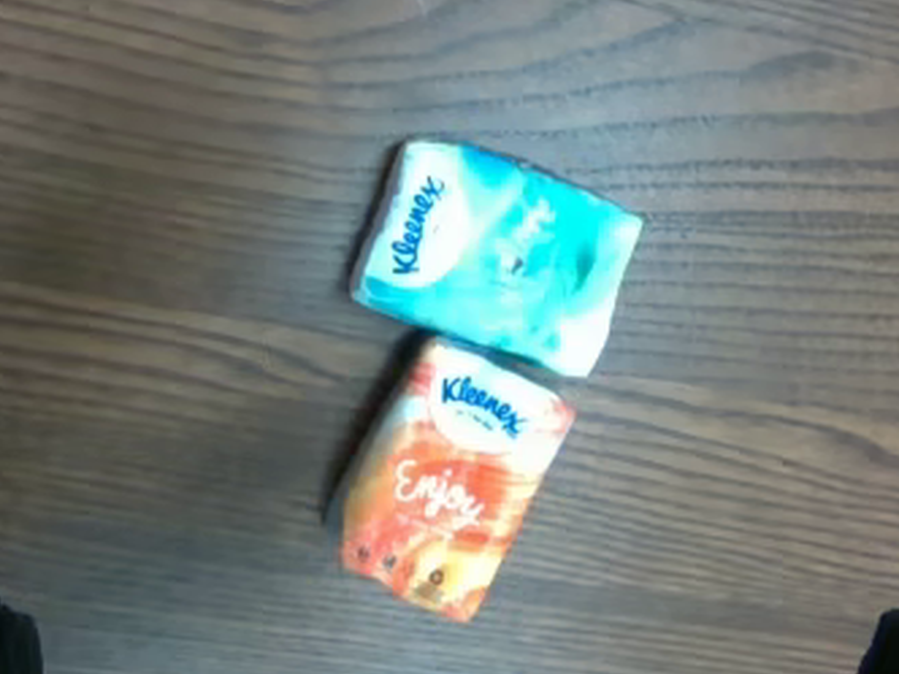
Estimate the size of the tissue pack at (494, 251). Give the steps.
Actual size ≈ 7.5 cm
Opposite edges: (378, 212), (617, 293)
Size in pixels = √((617 − 378)² + (293 − 212)²) = 252 px
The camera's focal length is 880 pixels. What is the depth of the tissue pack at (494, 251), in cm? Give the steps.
Distance from the camera = focal length × actual size / size in pixels = 880 × 7.5 / 252 = 26.2 cm
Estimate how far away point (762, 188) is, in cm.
29.6
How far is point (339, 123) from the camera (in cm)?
27.4
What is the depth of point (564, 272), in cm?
26.0
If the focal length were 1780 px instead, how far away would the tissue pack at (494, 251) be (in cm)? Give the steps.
Distance from the camera = focal length × actual size / size in pixels = 1780 × 7.5 / 252 = 53.0 cm
